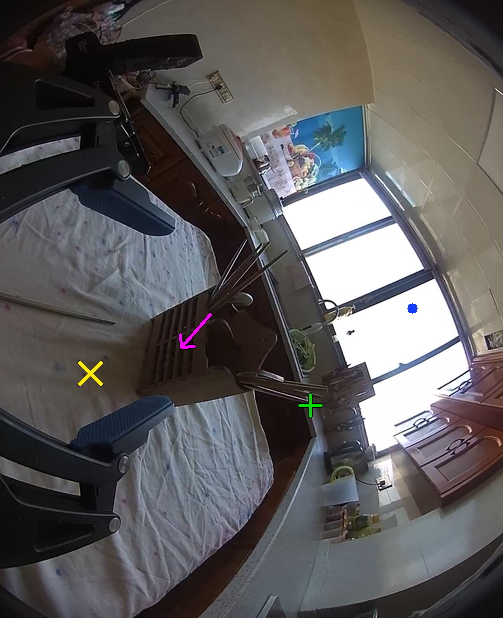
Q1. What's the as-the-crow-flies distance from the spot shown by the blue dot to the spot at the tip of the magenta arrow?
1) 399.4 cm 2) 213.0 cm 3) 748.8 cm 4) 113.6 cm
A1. 2

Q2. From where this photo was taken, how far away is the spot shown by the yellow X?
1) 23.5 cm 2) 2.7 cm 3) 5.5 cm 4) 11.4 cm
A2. 1

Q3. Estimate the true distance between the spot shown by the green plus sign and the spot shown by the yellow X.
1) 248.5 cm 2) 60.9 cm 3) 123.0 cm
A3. 3

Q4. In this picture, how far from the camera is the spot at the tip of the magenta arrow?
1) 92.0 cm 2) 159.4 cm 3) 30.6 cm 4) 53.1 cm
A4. 3

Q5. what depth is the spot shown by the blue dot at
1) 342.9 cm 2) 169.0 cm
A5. 2

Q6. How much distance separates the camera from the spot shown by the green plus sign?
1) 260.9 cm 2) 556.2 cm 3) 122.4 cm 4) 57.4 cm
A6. 3

